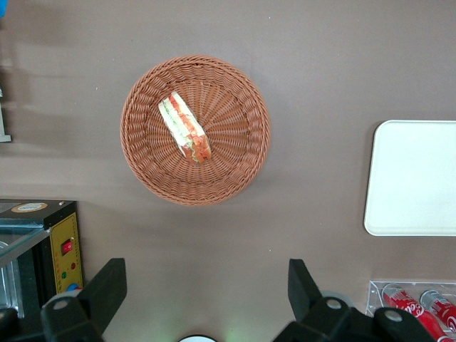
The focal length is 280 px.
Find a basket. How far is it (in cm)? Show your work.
Position in the image: (242, 172)
Edge pixels: (190, 55), (199, 204)
Size in the image = sqrt((199 - 190)^2 + (204 - 55)^2) = 149 px
Real size: about 28.9 cm
Distance from the camera = focal length * real size / size in the image = 280 * 28.9 / 149 = 54.3 cm
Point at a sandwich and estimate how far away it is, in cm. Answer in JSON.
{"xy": [186, 128], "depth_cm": 49.0}
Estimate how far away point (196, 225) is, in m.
0.638
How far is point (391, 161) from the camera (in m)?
0.607
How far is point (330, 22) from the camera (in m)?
0.550
